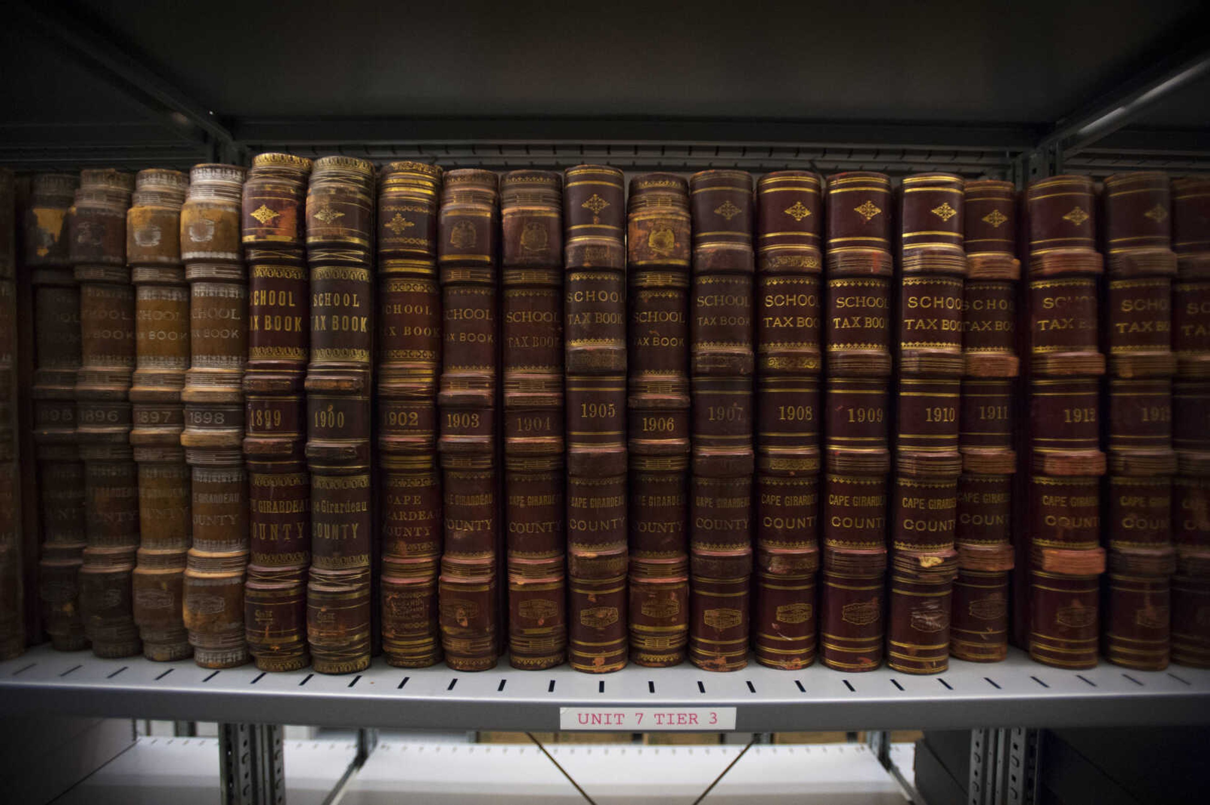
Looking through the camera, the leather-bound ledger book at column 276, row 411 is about 0.626 m away.
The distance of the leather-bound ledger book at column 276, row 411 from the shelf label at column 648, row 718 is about 0.409 m.
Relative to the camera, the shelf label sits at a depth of 0.580 m.
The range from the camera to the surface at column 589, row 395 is 0.630 m.
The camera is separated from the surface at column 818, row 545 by 0.656 m.
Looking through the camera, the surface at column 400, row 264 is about 0.638 m away.
